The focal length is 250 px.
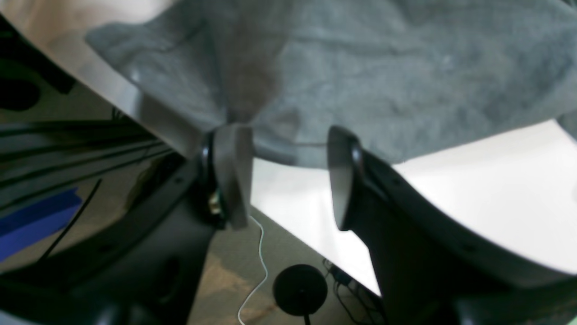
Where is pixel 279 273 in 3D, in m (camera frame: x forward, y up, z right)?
(0.958, -0.429, -0.039)

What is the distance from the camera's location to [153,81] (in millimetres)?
147

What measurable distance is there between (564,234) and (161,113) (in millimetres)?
322

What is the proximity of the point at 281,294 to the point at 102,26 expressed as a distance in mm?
1013

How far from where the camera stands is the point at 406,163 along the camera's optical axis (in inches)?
6.83

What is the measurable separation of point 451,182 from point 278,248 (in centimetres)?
84.0

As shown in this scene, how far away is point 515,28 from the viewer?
162mm

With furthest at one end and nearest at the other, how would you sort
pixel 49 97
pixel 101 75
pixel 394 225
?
pixel 49 97 → pixel 101 75 → pixel 394 225

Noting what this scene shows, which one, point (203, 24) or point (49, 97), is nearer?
point (203, 24)

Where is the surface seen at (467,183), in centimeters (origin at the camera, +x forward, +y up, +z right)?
(18.1, -1.5, 13.1)

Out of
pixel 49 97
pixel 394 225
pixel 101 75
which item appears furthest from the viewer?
pixel 49 97

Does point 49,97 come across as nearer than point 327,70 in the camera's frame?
No

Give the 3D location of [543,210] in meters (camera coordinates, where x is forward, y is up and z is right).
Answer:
(0.193, -0.037, 0.201)

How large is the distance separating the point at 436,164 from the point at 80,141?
353 millimetres

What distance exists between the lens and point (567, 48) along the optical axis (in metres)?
0.165

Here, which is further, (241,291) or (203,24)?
(241,291)

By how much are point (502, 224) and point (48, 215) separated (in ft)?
1.371

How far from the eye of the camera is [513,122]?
6.76 inches

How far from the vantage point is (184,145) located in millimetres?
158

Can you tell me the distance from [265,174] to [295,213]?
1.37 inches

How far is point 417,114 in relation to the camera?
0.545 ft

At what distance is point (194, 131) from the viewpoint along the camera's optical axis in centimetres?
15.5

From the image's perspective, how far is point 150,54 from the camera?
0.145 metres
